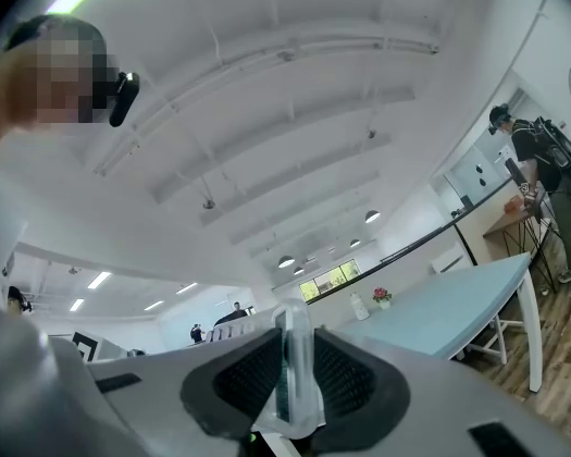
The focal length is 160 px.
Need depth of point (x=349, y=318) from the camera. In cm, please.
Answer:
98 centimetres
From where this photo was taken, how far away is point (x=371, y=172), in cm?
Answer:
460 centimetres
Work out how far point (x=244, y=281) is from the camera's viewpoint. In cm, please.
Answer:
486 centimetres
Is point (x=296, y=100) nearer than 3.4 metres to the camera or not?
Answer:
Yes
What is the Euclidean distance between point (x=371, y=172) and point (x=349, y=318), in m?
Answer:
4.86 metres
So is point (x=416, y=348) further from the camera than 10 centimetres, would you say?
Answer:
Yes
